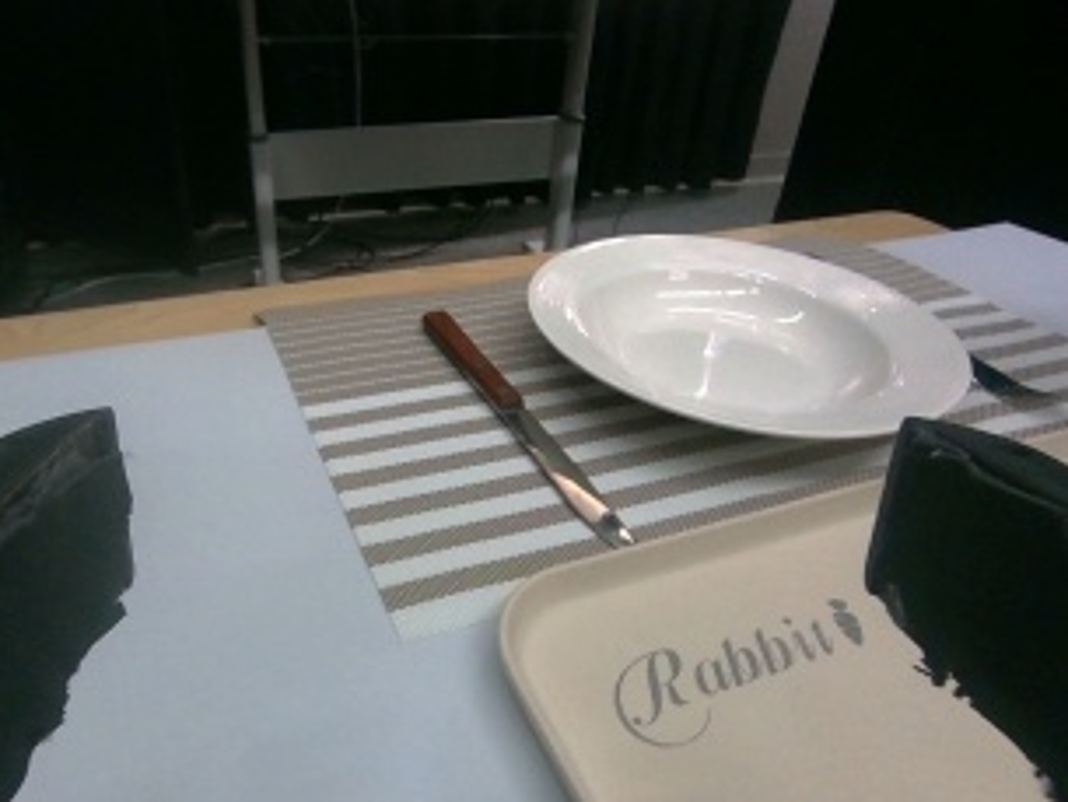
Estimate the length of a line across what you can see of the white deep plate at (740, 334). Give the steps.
Real size ~ 20.7 cm
Edges: (528, 293), (968, 381)
Size in the image = sqrt((968 - 528)**2 + (381 - 293)**2) = 449 px
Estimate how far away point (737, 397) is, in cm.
37.8
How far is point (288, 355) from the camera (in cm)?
41.4
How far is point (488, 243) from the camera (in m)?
2.179
